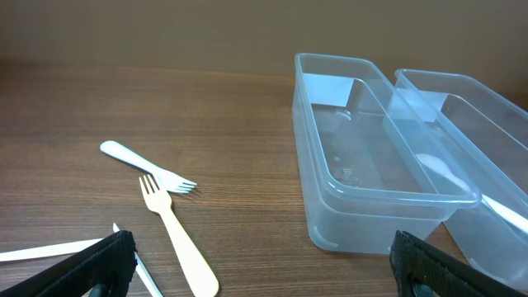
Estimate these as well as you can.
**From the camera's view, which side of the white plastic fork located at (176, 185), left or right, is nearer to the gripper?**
right

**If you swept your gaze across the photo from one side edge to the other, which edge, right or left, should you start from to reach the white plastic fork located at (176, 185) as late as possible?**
right

